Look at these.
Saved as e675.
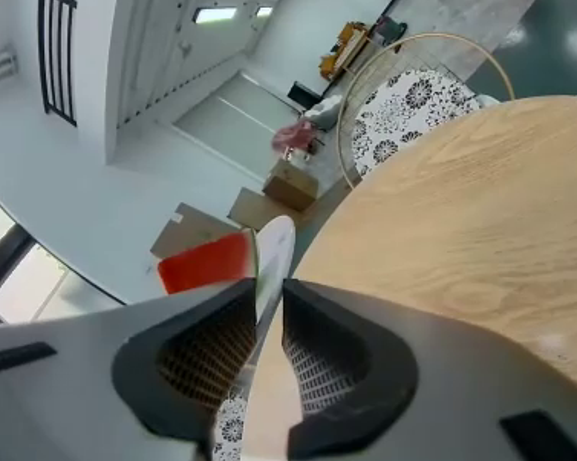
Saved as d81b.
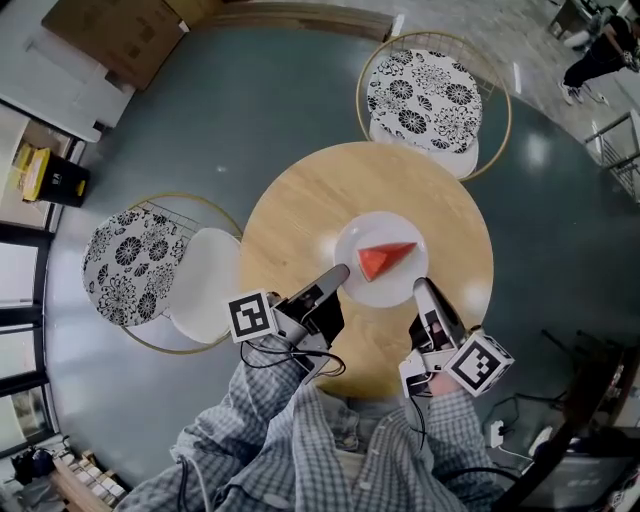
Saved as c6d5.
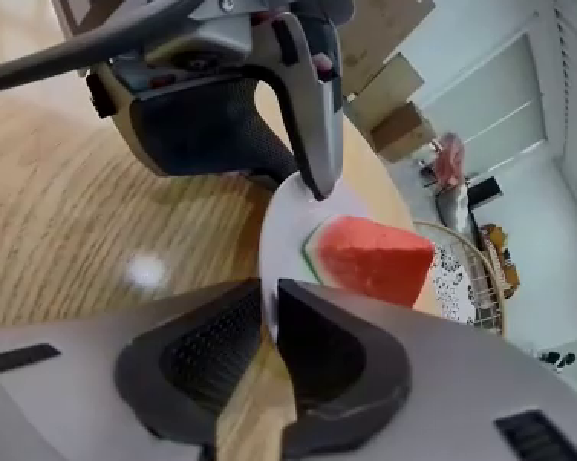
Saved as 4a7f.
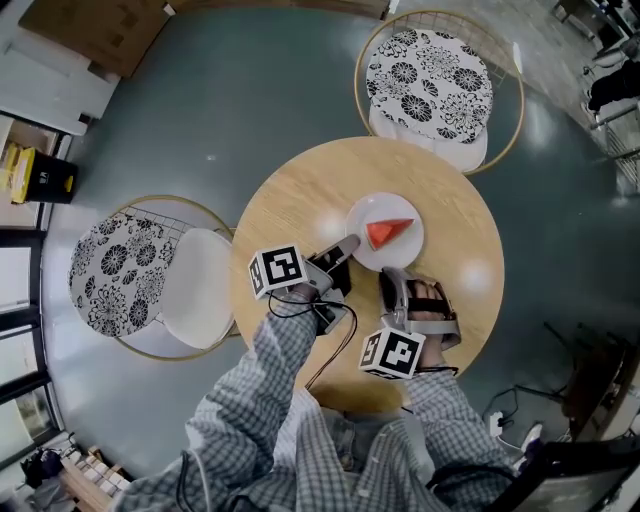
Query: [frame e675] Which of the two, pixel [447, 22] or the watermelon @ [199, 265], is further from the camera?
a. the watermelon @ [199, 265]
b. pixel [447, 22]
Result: b.
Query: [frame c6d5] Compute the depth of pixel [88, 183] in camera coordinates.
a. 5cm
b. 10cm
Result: b.
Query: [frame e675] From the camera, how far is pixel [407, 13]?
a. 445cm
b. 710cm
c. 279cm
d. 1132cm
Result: c.
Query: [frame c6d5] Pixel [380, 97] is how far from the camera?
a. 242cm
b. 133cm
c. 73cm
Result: a.
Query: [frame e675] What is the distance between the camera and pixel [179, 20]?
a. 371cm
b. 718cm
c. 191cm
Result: c.
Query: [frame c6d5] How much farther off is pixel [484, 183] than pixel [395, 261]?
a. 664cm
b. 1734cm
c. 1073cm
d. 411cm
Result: d.
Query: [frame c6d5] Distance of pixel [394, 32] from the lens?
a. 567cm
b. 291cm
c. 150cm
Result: c.
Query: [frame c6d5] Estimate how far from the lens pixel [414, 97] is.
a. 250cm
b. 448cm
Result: a.
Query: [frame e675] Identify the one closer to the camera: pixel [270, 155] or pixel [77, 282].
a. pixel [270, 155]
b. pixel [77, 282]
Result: b.
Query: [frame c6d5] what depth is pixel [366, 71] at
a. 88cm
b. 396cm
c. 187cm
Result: c.
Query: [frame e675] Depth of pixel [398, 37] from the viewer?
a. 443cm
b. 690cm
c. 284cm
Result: c.
